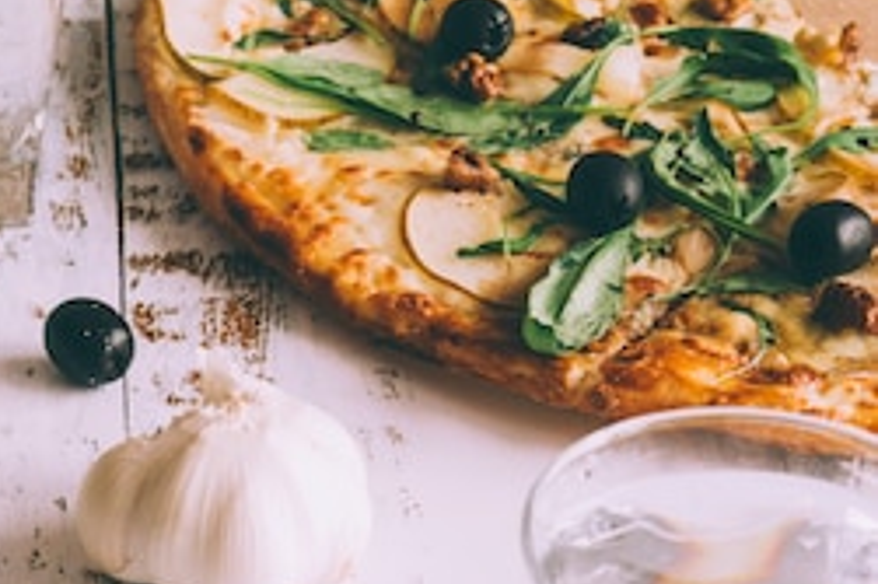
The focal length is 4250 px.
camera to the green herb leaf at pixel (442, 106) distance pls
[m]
Roughly 0.876 meters.
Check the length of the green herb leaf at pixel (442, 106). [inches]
Approximately 2.8 inches.
